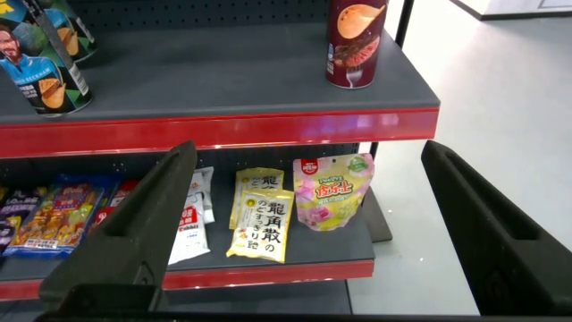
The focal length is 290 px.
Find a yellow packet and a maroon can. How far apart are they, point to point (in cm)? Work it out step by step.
Yellow packet: pixel (261, 232), depth ≈ 70.9 cm
Maroon can: pixel (356, 21), depth ≈ 32.7 cm
Difference across the image ≈ 35.6 cm
Depth difference = 70.9 − 32.7 = 38.2 cm
Distance = √(difference across the image² + depth difference²) = √(35.6² + 38.2²) = 52.2 cm
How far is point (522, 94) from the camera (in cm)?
212.7
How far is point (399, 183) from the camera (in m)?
1.58
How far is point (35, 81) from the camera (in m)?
0.32
